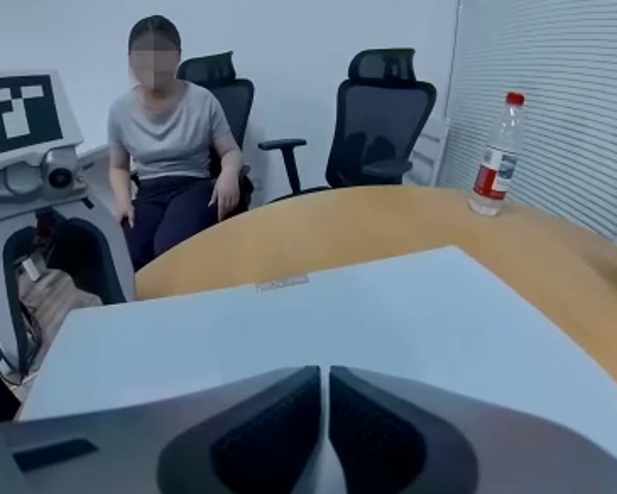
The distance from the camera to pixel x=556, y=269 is 28.4cm.
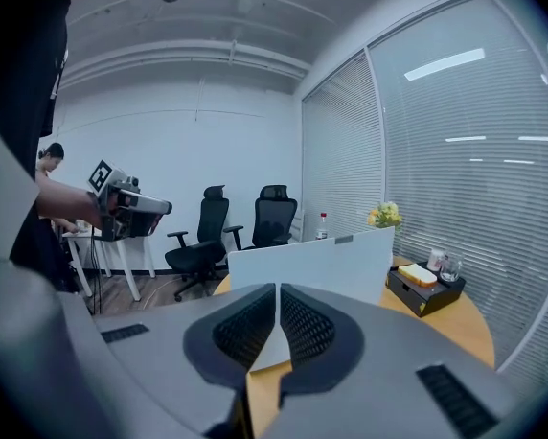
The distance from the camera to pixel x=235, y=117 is 164.0cm.
